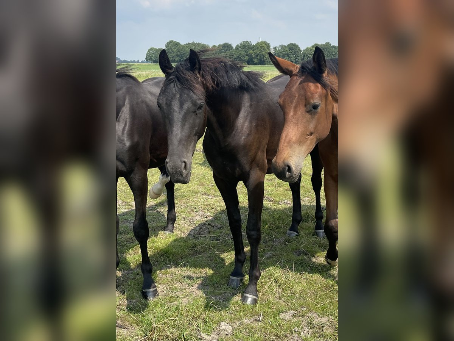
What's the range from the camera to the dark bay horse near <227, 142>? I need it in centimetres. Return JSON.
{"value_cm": 315.2}

